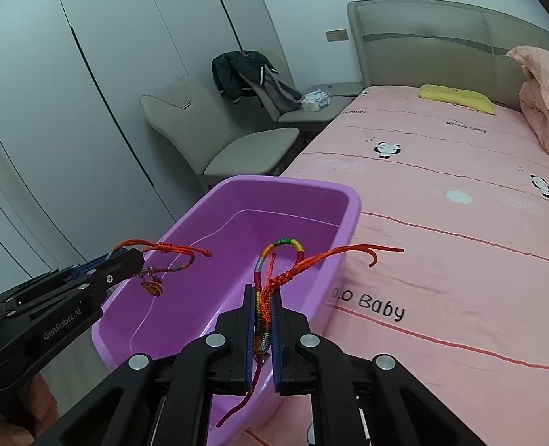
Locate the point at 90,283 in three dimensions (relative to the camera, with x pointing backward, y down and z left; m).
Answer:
(-0.102, 0.032, 0.101)

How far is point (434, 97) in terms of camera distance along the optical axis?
99.8cm

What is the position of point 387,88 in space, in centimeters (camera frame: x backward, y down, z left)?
(-125.5, -85.6, -72.4)

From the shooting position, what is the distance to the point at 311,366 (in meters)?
0.067

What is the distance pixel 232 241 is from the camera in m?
0.455

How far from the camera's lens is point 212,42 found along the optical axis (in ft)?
3.888

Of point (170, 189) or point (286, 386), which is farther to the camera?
point (170, 189)

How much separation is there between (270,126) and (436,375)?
1.835 metres

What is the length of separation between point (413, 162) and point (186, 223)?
2.132ft

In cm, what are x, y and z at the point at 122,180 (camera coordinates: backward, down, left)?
(-98.7, -21.2, 72.1)

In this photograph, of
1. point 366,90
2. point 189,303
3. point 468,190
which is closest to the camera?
point 189,303

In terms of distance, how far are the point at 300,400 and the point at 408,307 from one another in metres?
0.222

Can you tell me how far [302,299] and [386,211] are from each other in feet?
0.939

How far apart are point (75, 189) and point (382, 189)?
3.859ft

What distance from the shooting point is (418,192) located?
0.539 metres

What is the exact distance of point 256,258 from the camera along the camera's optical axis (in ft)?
1.682

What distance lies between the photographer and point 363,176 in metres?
0.640

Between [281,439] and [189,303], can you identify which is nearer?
[281,439]

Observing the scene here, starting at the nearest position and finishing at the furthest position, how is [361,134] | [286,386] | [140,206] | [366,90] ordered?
[286,386], [361,134], [140,206], [366,90]

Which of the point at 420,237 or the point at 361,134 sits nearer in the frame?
the point at 420,237

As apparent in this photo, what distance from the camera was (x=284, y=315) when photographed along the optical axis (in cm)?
9.2

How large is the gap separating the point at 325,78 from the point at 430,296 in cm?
191.8

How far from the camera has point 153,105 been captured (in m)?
0.905
